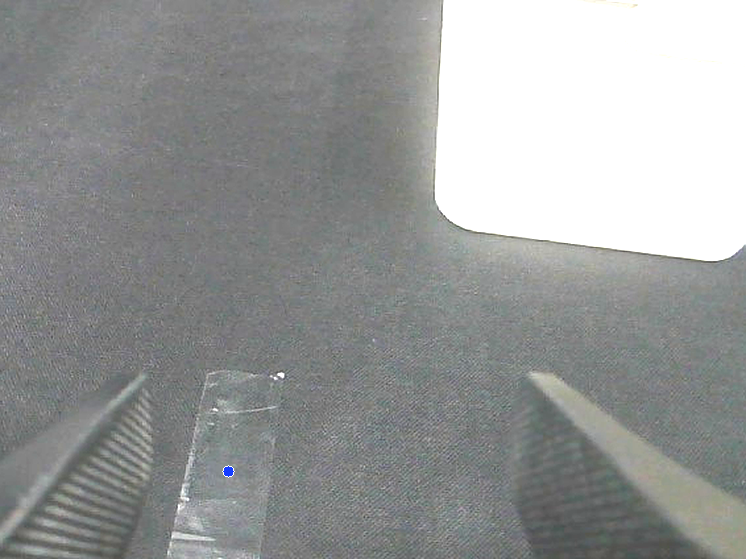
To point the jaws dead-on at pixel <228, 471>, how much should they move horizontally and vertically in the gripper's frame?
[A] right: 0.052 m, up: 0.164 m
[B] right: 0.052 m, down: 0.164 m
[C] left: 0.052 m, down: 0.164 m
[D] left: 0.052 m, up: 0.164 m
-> [C] left: 0.052 m, down: 0.164 m
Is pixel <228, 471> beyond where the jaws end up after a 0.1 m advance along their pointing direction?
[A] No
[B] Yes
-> [B] Yes
